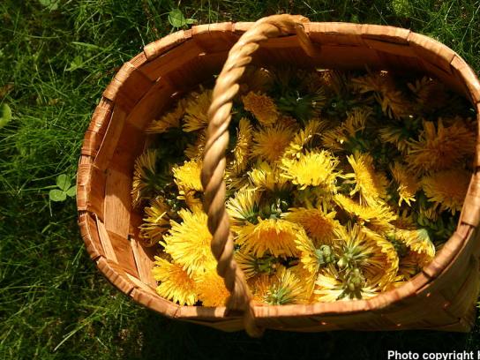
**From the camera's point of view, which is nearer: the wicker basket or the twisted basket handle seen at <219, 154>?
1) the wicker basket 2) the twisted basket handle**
2

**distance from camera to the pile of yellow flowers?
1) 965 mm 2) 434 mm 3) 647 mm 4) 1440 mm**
3

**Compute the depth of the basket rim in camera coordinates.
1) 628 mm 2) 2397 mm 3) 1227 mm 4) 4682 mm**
1

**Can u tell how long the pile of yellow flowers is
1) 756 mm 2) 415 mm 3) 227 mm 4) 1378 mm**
3

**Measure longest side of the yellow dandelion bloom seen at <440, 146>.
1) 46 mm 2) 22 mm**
1

